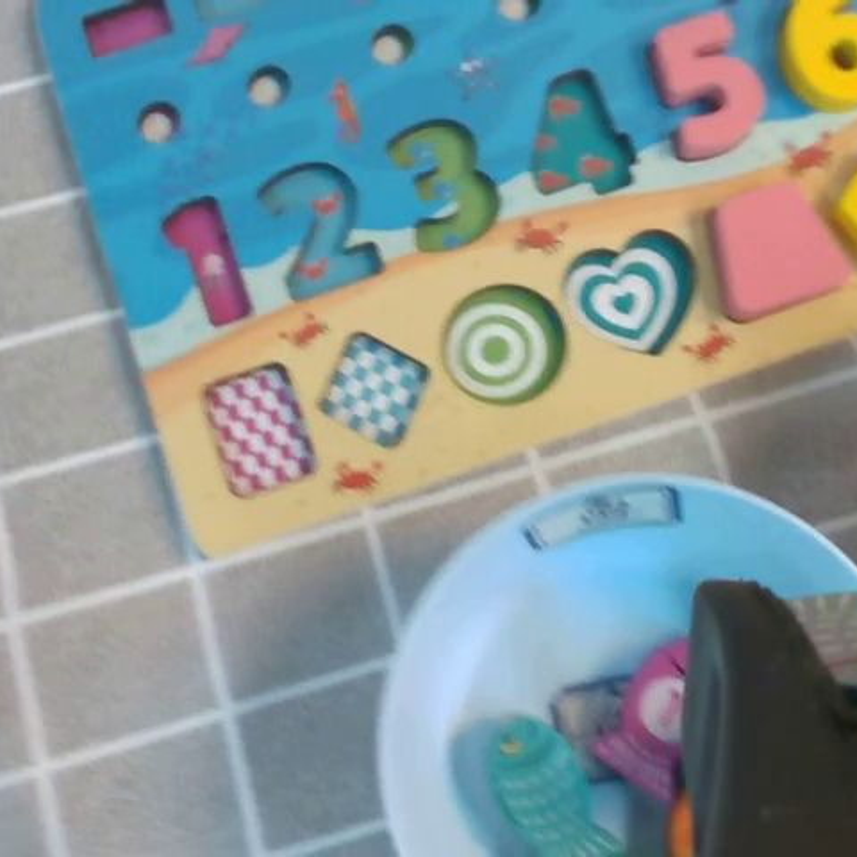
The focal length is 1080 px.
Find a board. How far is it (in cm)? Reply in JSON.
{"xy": [422, 240], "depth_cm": 33.5}
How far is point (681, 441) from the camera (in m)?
0.317
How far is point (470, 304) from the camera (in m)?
0.327
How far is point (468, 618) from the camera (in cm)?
28.4
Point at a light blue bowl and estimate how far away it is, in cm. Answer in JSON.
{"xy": [556, 599], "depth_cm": 29.9}
